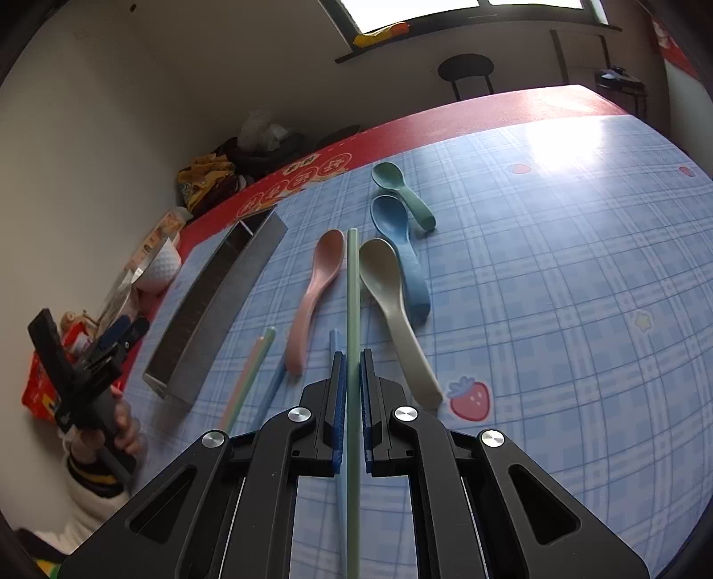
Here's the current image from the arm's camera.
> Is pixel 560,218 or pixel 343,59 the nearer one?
pixel 560,218
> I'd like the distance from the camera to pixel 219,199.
~87.3cm
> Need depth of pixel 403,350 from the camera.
~16.4cm
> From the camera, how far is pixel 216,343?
~28.3cm
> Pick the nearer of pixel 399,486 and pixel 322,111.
pixel 399,486
